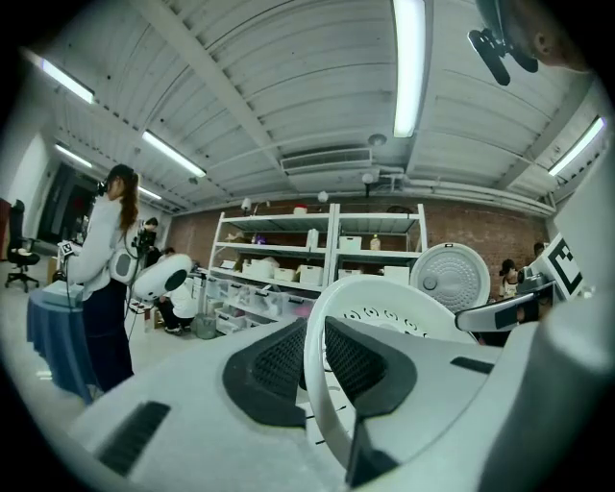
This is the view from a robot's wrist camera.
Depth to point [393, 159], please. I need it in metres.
about 1.785 metres

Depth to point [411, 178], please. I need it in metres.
about 2.025 metres

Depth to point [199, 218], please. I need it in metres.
about 3.472 metres

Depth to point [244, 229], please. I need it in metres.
about 2.551 metres

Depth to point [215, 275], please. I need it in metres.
about 2.138 metres

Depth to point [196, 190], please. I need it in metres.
about 3.095 metres

